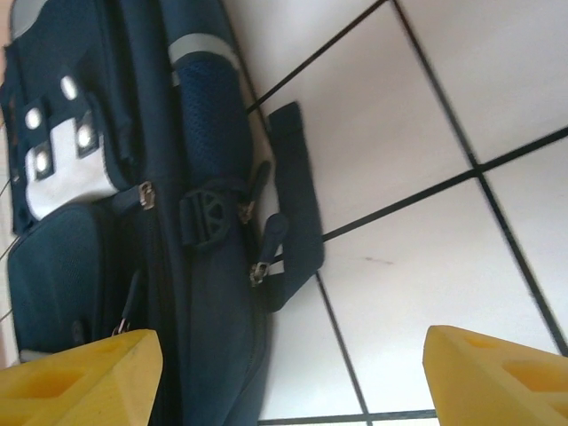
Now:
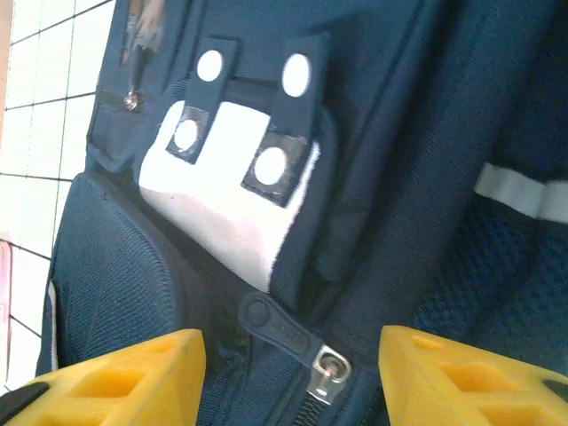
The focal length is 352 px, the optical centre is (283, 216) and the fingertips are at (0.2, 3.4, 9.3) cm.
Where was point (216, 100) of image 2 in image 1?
[47, 132]
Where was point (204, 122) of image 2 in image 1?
[47, 147]
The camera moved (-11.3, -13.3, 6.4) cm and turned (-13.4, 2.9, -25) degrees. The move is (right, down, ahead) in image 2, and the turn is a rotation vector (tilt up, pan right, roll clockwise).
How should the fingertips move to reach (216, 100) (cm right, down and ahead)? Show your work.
Same point in image 1: (47, 132)
Lens distortion: small
Without the rotation = (47, 132) rotated by (13.4, -2.9, 25) degrees = (75, -81)
Disparity in y = -81 - 100 = -181 px
Pixels from centre = -81 - 216 = -297 px
Depth = (focal length * move down - pixels from centre * move ahead) / disparity = (352 * (-13.3) - (-297) * 6.4) / (-181) = (-4681.6 - (-1900.8)) / (-181) = -2780.8 / (-181) = 15.4 cm
Right of the camera = (x - centre x) * depth / focal length = (216 - 283) * 15.4 / 352 = -2.9 cm
Down from the camera = (y - centre y) * depth / focal length = (100 - 216) * 15.4 / 352 = -5.1 cm
Offset = (right, down, depth) - fingertips = (-2.9, -5.1, 15.4) - (0.2, 3.4, 9.3) = (-3.1, -8.5, 6.1) cm
If I closed now, would that point be between the fingertips? no
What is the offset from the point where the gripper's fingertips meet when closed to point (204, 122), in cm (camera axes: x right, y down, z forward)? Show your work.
Same point in image 1: (47, 147)
Lens distortion: small
Without the rotation = (47, 147) rotated by (13.4, -2.9, 25) degrees = (70, -63)
Disparity in y = -63 - 122 = -185 px
Pixels from centre = -63 - 216 = -279 px
Depth = (focal length * move down - pixels from centre * move ahead) / disparity = (352 * (-13.3) - (-279) * 6.4) / (-185) = (-4681.6 - (-1785.6)) / (-185) = -2896 / (-185) = 15.7 cm
Right of the camera = (x - centre x) * depth / focal length = (204 - 283) * 15.7 / 352 = -3.5 cm
Down from the camera = (y - centre y) * depth / focal length = (122 - 216) * 15.7 / 352 = -4.2 cm
Offset = (right, down, depth) - fingertips = (-3.5, -4.2, 15.7) - (0.2, 3.4, 9.3) = (-3.7, -7.6, 6.4) cm
If I closed now, would that point be between the fingertips? no
